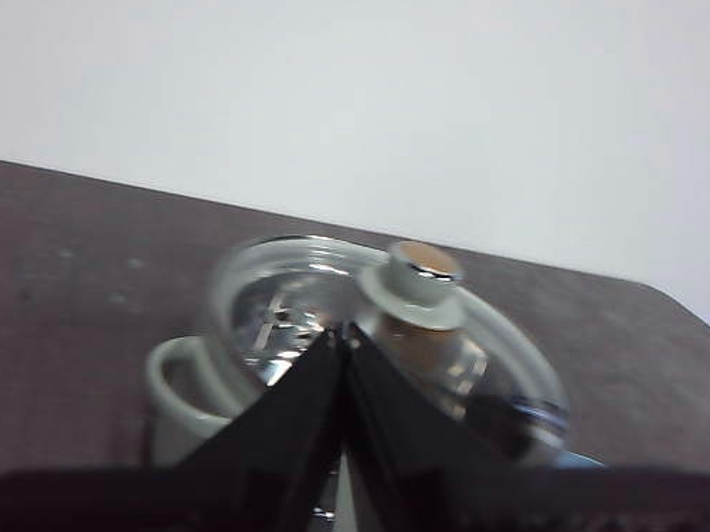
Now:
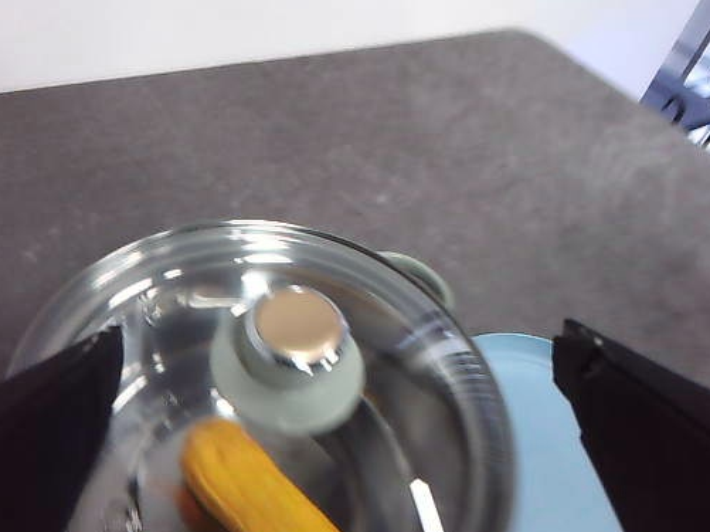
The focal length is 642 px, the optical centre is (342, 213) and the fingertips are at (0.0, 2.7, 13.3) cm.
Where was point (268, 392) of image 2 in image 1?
[398, 298]
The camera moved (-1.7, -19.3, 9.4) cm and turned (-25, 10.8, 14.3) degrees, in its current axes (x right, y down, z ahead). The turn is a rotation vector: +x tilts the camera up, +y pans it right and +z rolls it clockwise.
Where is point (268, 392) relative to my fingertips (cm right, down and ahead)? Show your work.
Match in image 1: (398, 298)
Lens distortion: small
With the camera's turn undone = (398, 298) rotated by (25, -10.8, -14.3) degrees = (259, 12)
Disparity in y = 12 - 392 = -380 px
Pixels from centre = 12 - 213 = -201 px
Depth = (focal length × move down - pixels from centre × move ahead) / disparity = (642 × (-19.3) - (-201) × 9.4) / (-380) = (-12390.6 - (-1889.4)) / (-380) = -10501.2 / (-380) = 27.6 cm
Right of the camera = (x - centre x) × depth / focal length = (268 - 342) × 27.6 / 642 = -3.2 cm
Down from the camera = (y - centre y) × depth / focal length = (392 - 213) × 27.6 / 642 = 7.7 cm
Offset = (right, down, depth) - fingertips = (-3.2, 7.7, 27.6) - (0.0, 2.7, 13.3) = (-3.2, 5.0, 14.3) cm
Between the fingers? no
